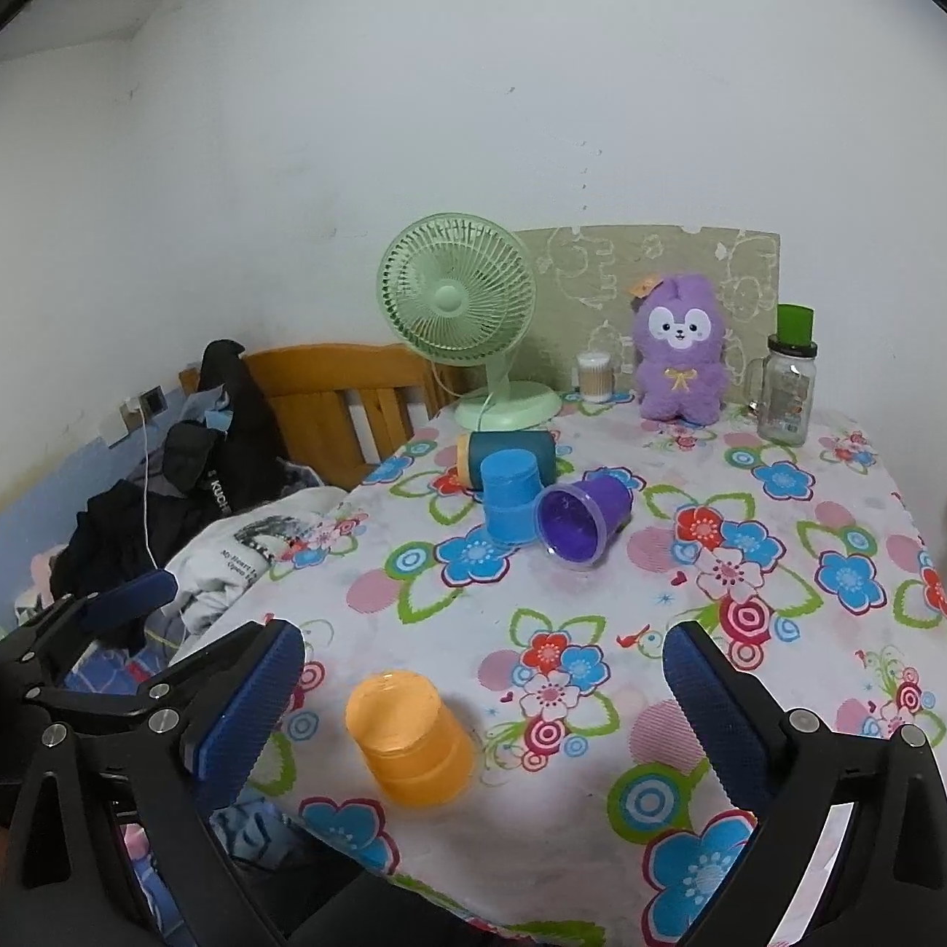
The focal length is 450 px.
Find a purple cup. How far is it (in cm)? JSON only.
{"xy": [564, 517], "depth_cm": 43.4}
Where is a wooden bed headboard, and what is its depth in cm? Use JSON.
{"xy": [305, 382], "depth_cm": 96.5}
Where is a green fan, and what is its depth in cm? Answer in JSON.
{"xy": [455, 280], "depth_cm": 51.7}
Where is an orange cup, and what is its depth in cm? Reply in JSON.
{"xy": [419, 751], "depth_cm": 20.2}
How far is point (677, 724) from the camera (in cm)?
25.3
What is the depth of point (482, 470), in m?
0.420
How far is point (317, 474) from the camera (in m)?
1.125
